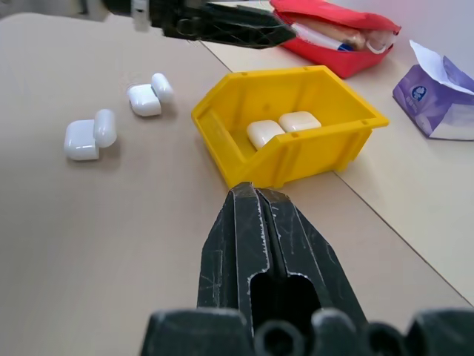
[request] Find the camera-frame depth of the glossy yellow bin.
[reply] About 12.9 inches
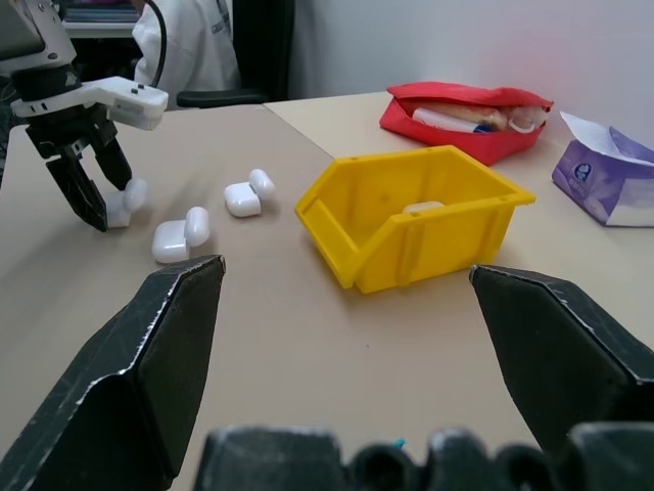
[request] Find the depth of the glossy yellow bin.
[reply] About 11.4 inches
